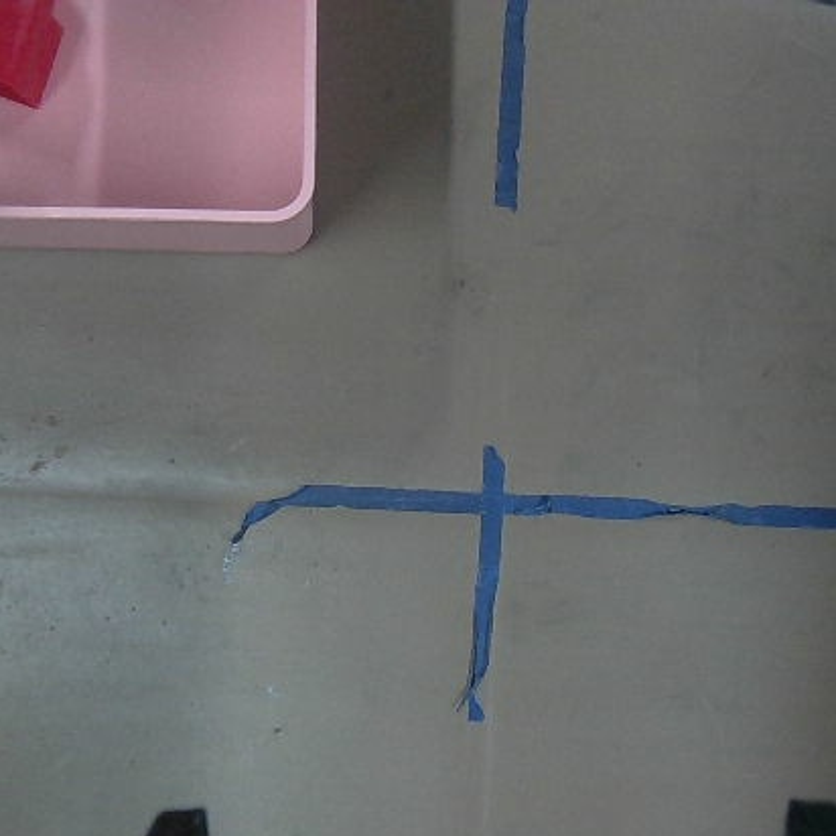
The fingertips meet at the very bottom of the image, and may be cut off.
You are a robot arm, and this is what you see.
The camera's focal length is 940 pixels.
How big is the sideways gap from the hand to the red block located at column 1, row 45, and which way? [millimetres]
Left by 183 millimetres.
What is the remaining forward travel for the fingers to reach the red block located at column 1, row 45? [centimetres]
24.4 centimetres.
